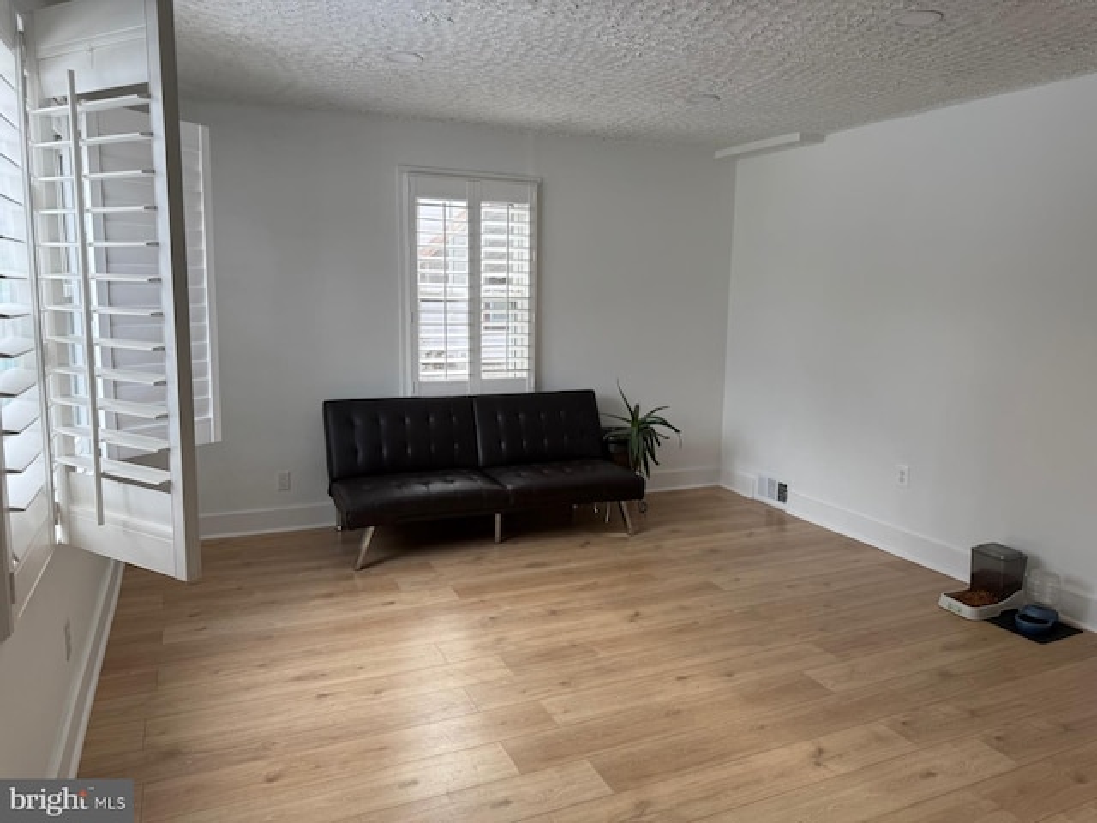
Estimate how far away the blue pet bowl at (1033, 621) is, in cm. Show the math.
Edges: (1013, 620), (1059, 620)
Real span ≈ 20.0 cm
Span in pixels = 1059 - 1013 = 46 px
Focal length ≈ 770 px
Depth = focal length * real span / span in pixels = 770 * 20.0 / 46 = 334.8 cm
